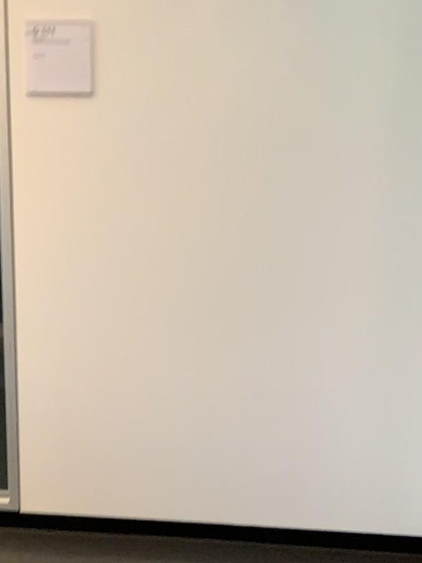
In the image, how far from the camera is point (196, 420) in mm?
3441

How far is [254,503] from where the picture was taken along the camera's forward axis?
11.5ft

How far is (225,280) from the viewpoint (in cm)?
335

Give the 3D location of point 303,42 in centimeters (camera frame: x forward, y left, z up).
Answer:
(321, -28, 72)

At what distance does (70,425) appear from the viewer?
11.4 feet

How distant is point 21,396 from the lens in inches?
136

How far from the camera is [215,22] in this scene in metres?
3.21

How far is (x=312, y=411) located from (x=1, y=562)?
1.15 metres

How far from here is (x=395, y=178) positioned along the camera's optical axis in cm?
327

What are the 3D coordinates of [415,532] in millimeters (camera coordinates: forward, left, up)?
(3494, -689, -851)

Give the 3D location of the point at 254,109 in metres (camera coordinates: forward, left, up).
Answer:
(3.25, -0.13, 0.53)

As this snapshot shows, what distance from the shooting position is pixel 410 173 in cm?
327

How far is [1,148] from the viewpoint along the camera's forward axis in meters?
3.32
